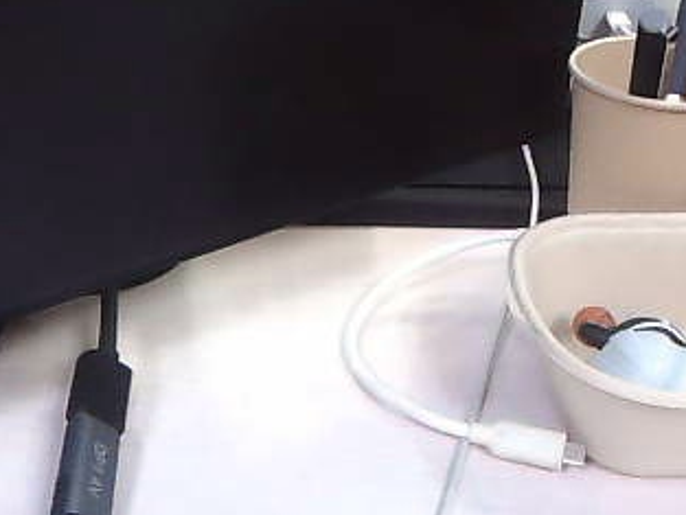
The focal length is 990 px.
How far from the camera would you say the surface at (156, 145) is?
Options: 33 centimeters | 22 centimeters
33 centimeters
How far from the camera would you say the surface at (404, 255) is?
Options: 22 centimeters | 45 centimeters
45 centimeters
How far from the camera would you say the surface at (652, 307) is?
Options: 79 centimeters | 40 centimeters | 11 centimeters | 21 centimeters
40 centimeters
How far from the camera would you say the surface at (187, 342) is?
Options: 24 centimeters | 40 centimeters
40 centimeters
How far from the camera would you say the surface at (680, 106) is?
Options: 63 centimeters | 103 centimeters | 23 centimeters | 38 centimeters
38 centimeters
